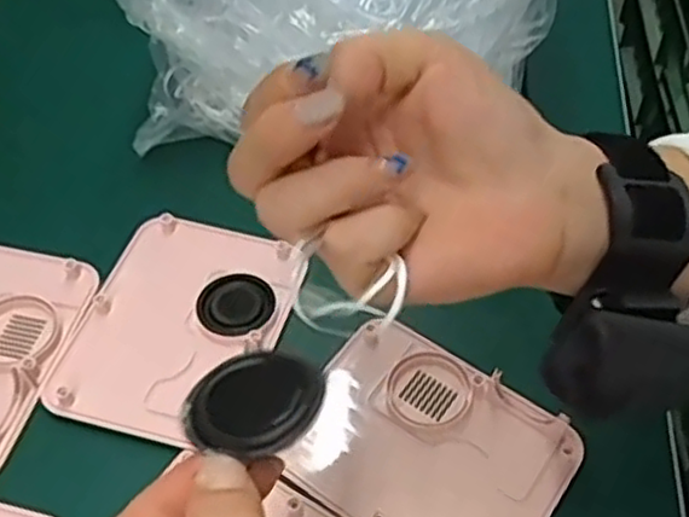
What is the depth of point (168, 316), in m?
0.398
